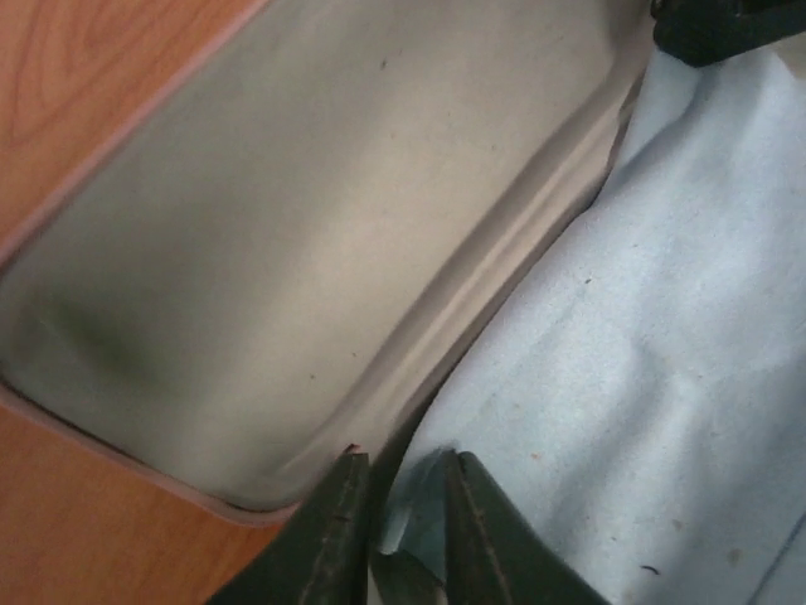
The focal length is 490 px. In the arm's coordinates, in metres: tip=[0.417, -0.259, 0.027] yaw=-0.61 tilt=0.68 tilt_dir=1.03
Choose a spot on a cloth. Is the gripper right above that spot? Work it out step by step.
Cloth: pixel (627, 397)
Where the gripper would land: (405, 484)
Gap right in the image: about 0.042 m
Gap up in the image: about 0.016 m
Image right, in the arm's axes = (cos(yaw), sin(yaw)) = (cos(-0.61), sin(-0.61)) = (0.820, -0.573)
Image up, in the arm's axes = (-sin(yaw), cos(yaw)) = (0.573, 0.820)
Move = gap right * image right + gap up * image up = 0.042 * (0.820, -0.573) + 0.016 * (0.573, 0.820) = (0.044, -0.011) m
New position = tip + move = (0.417, -0.259) + (0.044, -0.011) = (0.461, -0.270) m
Distance to move = sqrt(0.044^2 + (-0.011)^2) = 0.045 m
Lined up (within 0.02 m)? 0.045 >= 0.02, so no
